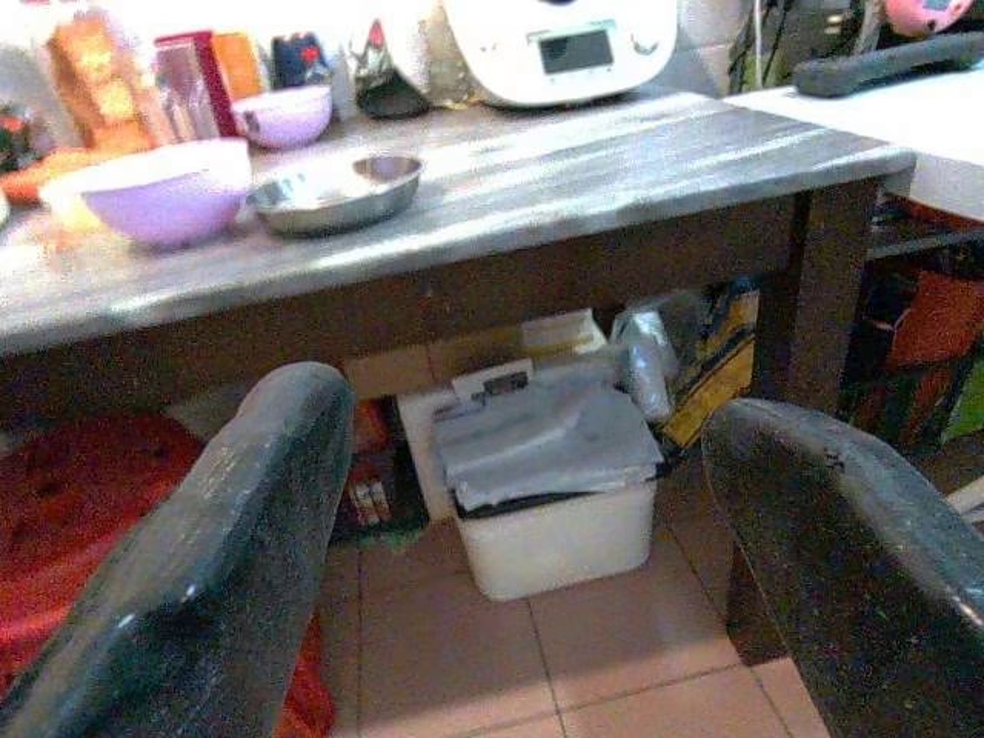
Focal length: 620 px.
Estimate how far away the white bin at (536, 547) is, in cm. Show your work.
Actual size ≈ 29.2 cm
Endpoints: (469, 559), (651, 527)
Size in pixels = √((651 - 469)² + (559 - 527)²) = 185 px
Distance from the camera = focal length · actual size / size in pixels = 620 · 29.2 / 185 = 97.9 cm
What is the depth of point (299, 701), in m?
0.83
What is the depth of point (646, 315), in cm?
115.5
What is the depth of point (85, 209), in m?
0.60
